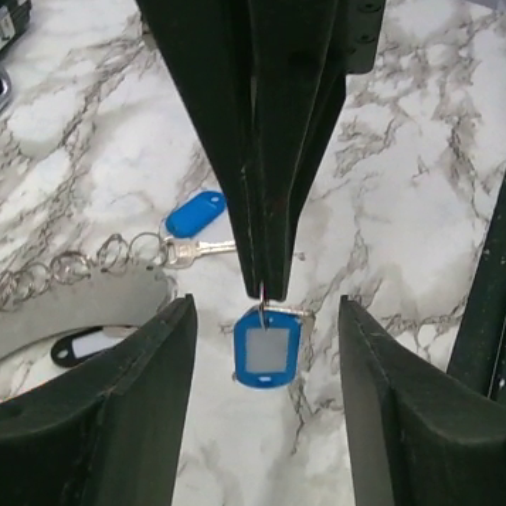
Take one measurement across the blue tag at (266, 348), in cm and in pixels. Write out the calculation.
Real span: about 2.2 cm
Opposite edges: (234, 348), (298, 348)
Apparent span = 298 - 234 = 64 px
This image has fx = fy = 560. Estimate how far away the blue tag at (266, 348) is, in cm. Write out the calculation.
Distance = focal length * real span / apparent span = 560 * 2.2 / 64 = 19.2 cm
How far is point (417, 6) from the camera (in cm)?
58.5
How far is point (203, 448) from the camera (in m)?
0.278
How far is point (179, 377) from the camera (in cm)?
12.6
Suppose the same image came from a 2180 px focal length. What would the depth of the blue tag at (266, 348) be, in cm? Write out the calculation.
Distance = focal length * real span / apparent span = 2180 * 2.2 / 64 = 74.9 cm
